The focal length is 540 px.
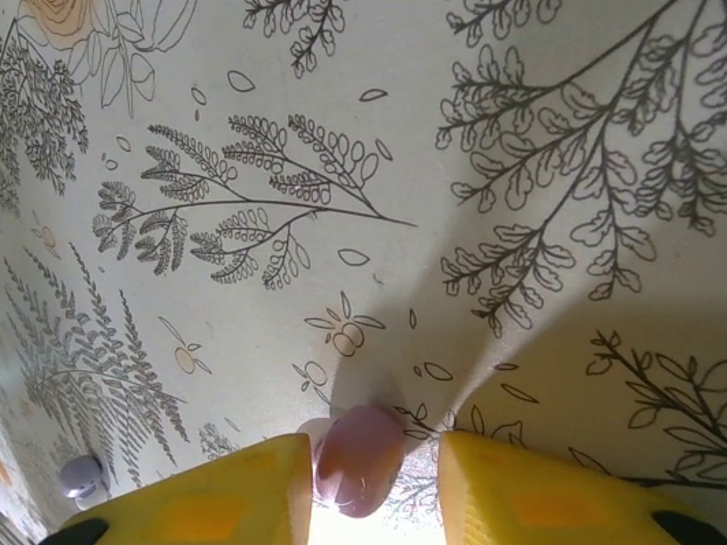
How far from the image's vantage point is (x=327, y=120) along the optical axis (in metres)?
0.08

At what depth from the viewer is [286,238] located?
0.329 ft

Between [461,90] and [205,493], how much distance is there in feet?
0.21

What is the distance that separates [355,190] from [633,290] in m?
0.04

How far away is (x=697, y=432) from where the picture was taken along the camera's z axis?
0.213 feet

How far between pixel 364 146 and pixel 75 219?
11.5 centimetres

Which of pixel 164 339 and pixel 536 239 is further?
pixel 164 339

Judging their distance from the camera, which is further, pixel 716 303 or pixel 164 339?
pixel 164 339

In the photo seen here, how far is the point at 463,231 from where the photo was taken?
7.6 cm

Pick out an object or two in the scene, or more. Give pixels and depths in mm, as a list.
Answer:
- tiny pale-lilac bud (79,477): 225 mm
- floral-print tabletop (544,133): 63 mm

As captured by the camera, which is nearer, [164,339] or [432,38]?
[432,38]

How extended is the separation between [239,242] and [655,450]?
81 millimetres

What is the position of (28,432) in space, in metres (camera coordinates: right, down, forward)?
(-0.186, 0.088, 0.298)

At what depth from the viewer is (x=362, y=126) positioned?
80 millimetres

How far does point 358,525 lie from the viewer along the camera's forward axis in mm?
120

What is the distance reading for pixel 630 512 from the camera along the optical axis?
6.4cm

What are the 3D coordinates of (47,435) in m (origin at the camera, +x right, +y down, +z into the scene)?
(-0.159, 0.082, 0.271)

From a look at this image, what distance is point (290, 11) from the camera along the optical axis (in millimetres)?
81
